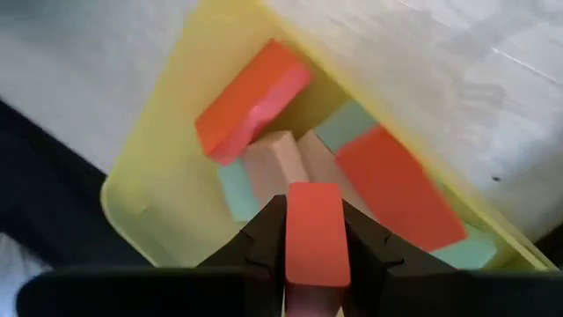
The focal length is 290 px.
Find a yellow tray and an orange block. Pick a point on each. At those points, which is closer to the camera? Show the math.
Yellow tray: pixel (179, 187), depth: about 21.6 cm
Orange block: pixel (385, 174), depth: about 13.0 cm
Compare the depths: 13.0 < 21.6
Closer to the camera: orange block
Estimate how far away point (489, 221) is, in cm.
15.1
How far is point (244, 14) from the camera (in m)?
0.156
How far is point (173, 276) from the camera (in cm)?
3.4
